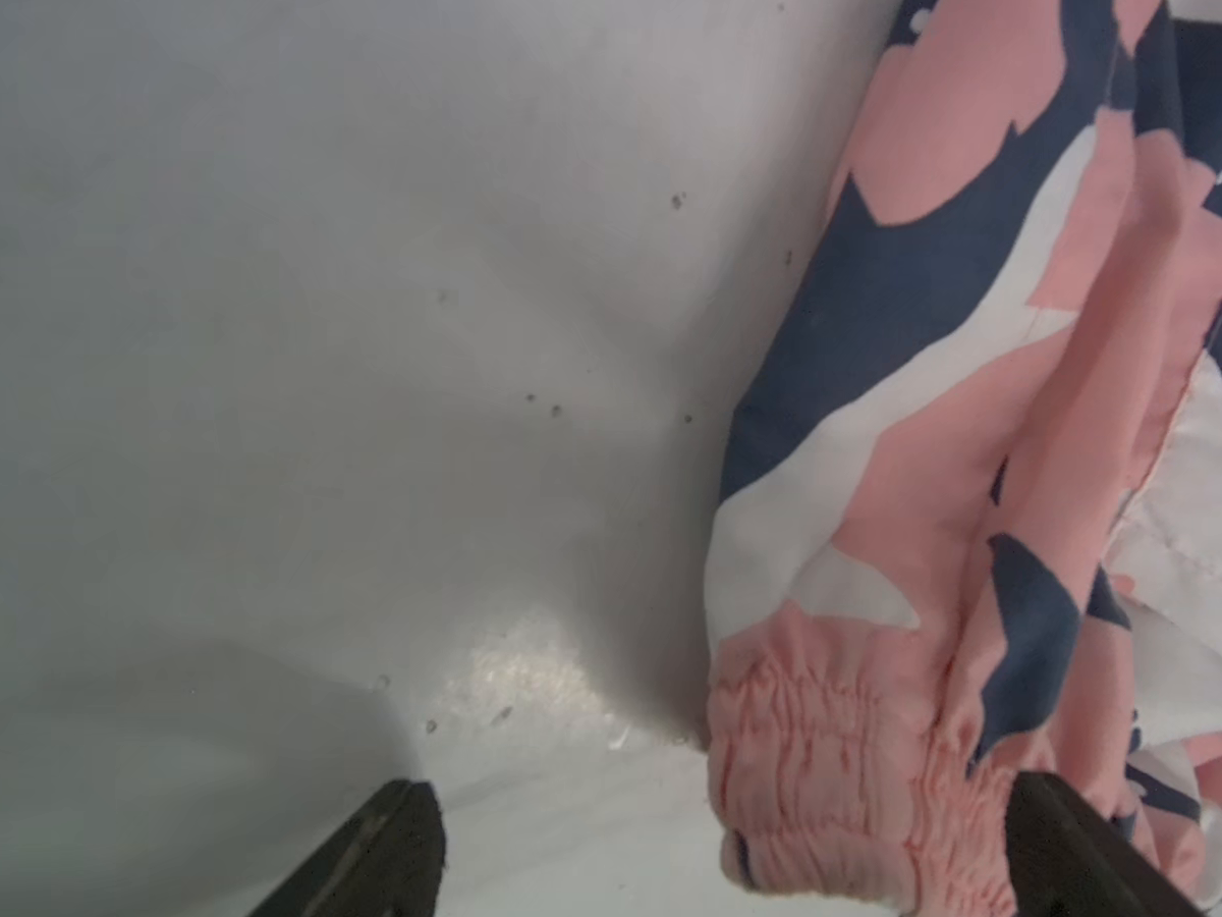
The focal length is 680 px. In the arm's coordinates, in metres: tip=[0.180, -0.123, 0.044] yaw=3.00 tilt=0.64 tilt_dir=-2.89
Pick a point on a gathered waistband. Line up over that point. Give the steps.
Gathered waistband: pixel (835, 751)
Going straight down, the gripper lands at: (586, 684)
Gap right in the image ~ 0.025 m
Gap up in the image ~ 0.000 m
Image right, in the arm's axes = (cos(yaw), sin(yaw)) = (cos(3.00), sin(3.00)) = (-0.990, 0.141)
Image up, in the arm's axes = (-sin(yaw), cos(yaw)) = (-0.141, -0.990)
Move = gap right * image right + gap up * image up = 0.025 * (-0.990, 0.141) + 0.000 * (-0.141, -0.990) = (-0.025, 0.004) m
New position = tip + move = (0.180, -0.123) + (-0.025, 0.004) = (0.155, -0.119) m
Length of the move = sqrt((-0.025)**2 + 0.004**2) = 0.025 m
Already lined up (within 0.02 m)? 0.025 >= 0.02, so no
